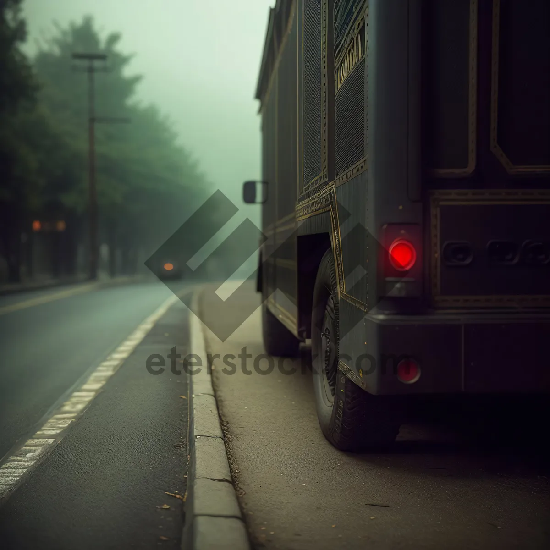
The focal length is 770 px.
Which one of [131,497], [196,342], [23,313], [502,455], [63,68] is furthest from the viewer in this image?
[63,68]

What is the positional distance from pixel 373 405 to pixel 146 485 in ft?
4.51

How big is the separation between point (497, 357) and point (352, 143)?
144 cm

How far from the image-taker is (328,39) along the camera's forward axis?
16.1ft

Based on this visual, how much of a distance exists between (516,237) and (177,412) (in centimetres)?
343

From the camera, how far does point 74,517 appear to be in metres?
3.79

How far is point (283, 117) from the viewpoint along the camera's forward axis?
297 inches

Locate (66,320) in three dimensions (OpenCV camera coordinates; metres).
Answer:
(-4.12, 0.89, 15.32)

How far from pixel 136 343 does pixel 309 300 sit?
560 centimetres

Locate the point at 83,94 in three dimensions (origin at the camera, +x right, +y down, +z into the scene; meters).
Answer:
(-12.35, -11.64, 49.84)

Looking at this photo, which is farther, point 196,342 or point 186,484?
point 196,342

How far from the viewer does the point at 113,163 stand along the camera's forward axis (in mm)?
45062

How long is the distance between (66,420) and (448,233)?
357 centimetres

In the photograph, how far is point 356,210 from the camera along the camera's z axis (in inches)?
163

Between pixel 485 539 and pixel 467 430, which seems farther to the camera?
pixel 467 430

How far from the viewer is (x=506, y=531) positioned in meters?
3.61

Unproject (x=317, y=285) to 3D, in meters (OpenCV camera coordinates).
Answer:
(0.30, 0.08, 5.44)

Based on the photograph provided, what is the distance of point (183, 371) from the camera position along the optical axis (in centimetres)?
836

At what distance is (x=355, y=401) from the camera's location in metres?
4.53

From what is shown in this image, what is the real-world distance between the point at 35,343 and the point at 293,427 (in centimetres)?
662

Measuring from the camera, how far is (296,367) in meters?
8.64

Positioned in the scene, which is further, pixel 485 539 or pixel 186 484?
pixel 186 484

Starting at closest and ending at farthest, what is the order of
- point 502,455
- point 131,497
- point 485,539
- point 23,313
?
point 485,539, point 131,497, point 502,455, point 23,313
